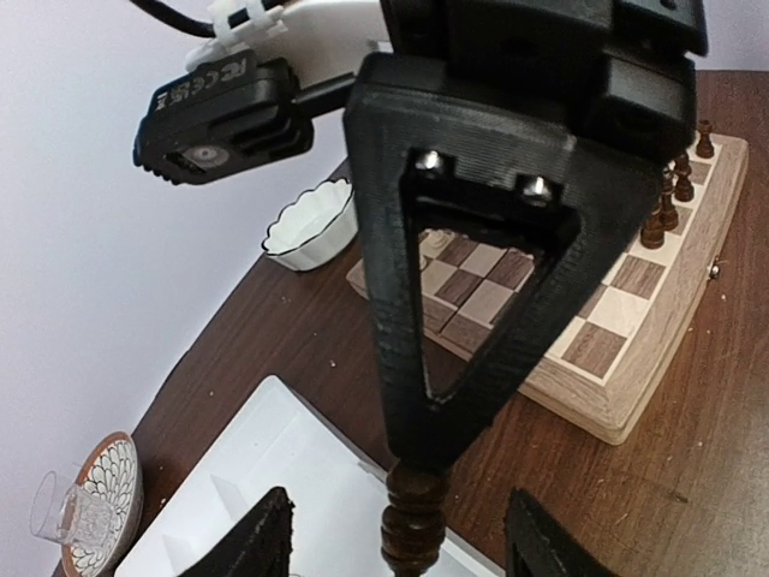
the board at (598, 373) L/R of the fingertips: Right.
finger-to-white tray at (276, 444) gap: 26.1 centimetres.
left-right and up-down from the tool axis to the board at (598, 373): 11.3 centimetres right, then 3.6 centimetres down.
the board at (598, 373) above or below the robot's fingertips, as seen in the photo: Above.
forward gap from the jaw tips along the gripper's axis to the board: 11.0 centimetres.
